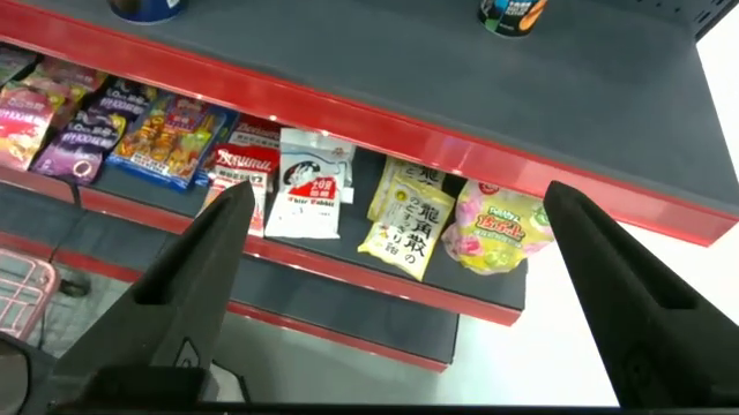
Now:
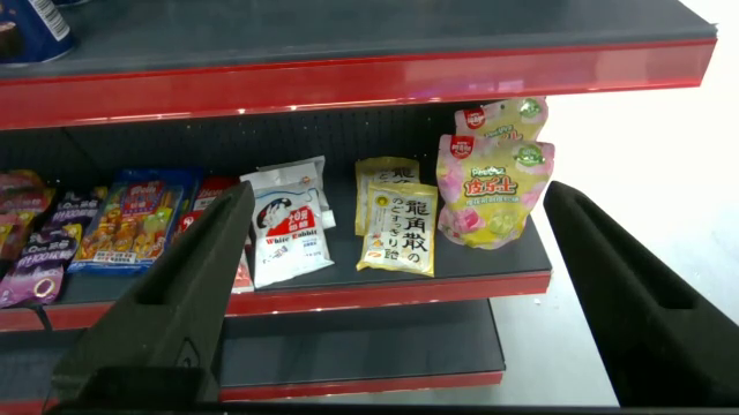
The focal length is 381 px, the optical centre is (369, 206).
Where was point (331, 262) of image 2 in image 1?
[338, 236]
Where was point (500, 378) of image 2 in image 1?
[443, 369]
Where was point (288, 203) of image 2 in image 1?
[316, 168]
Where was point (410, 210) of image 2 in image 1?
[423, 213]
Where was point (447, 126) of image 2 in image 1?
hidden
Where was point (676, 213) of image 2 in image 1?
hidden
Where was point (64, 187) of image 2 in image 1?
hidden
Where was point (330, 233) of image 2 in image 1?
[345, 208]
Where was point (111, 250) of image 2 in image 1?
[148, 156]
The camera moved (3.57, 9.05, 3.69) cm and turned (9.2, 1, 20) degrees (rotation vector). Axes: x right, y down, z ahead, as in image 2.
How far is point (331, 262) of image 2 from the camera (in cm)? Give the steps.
In image 1: (338, 236)
Lens distortion: small
With the camera's turn undone = (338, 236) rotated by (-9.2, -1, -20) degrees = (354, 308)
Parallax in y = 308 - 262 = 46 px
Pixels from centre = 308 - 206 = 102 px
Depth = (focal length * move down - pixels from centre * move ahead) / parallax = (381 * 9.05 - 102 * 3.69) / 46 = (3448.05 - 376.38) / 46 = 3071.67 / 46 = 66.8 cm
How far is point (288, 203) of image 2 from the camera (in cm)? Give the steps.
In image 1: (316, 168)
Lens distortion: small
With the camera's turn undone = (316, 168) rotated by (-9.2, -1, -20) degrees = (310, 250)
Parallax in y = 250 - 203 = 47 px
Pixels from centre = 250 - 206 = 44 px
Depth = (focal length * move down - pixels from centre * move ahead) / parallax = (381 * 9.05 - 44 * 3.69) / 47 = (3448.05 - 162.36) / 47 = 3285.69 / 47 = 69.9 cm
